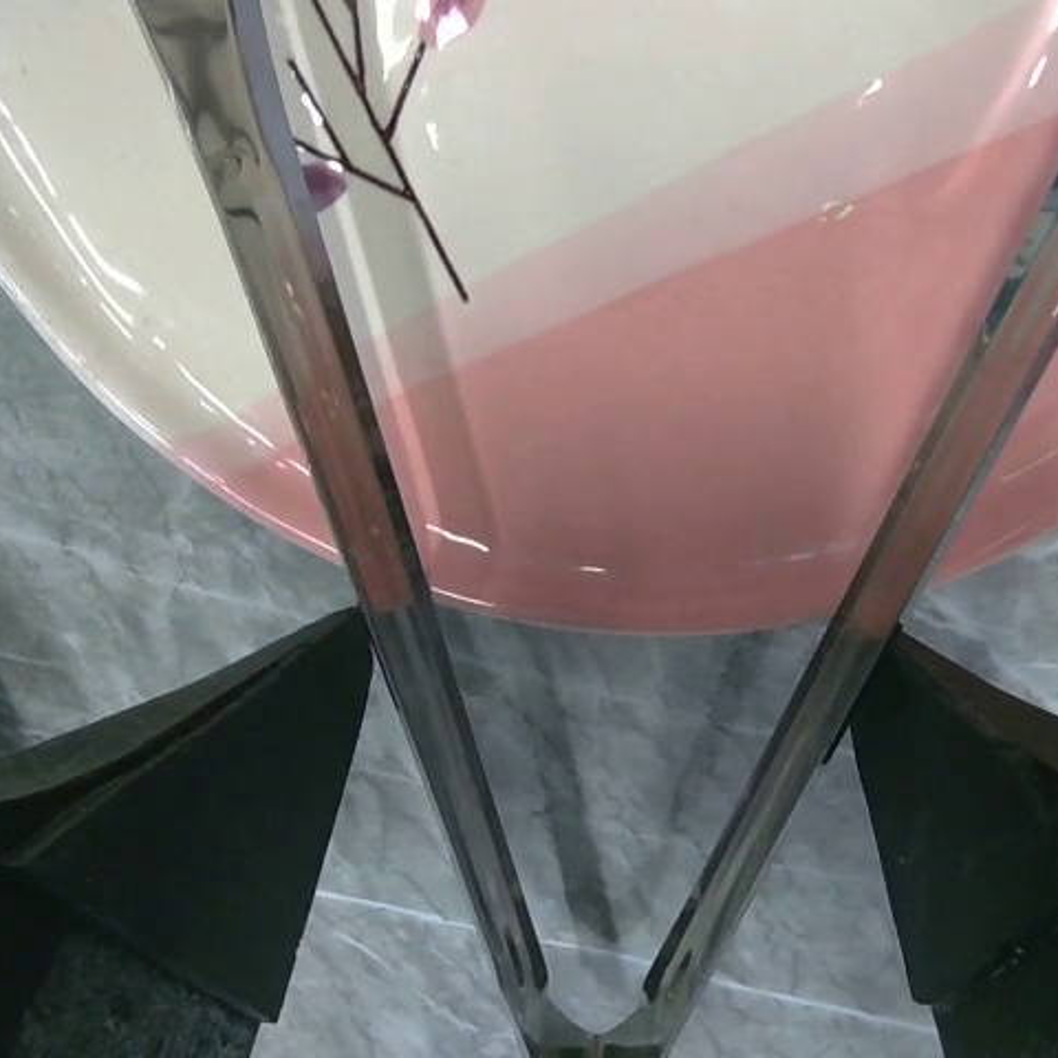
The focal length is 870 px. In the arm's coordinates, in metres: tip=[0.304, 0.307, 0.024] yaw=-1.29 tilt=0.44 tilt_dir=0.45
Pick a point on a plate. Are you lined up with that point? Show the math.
Plate: at (675, 254)
Spot straight below the gripper: (600, 631)
Offset right in the image ≈ 0.012 m
Offset up in the image ≈ 0.062 m
Image right, in the arm's axes = (cos(yaw), sin(yaw)) = (cos(-1.29), sin(-1.29)) = (0.277, -0.961)
Image up, in the arm's axes = (-sin(yaw), cos(yaw)) = (0.961, 0.277)
Move = offset right × image right + offset up × image up = 0.012 × (0.277, -0.961) + 0.062 × (0.961, 0.277) = (0.063, 0.006) m
Goal = tip + move = (0.304, 0.307) + (0.063, 0.006) = (0.367, 0.313) m
Length of the move = √(0.063² + 0.006²) = 0.063 m
Lined up (within 0.02 m)? 0.063 ≥ 0.02, so no
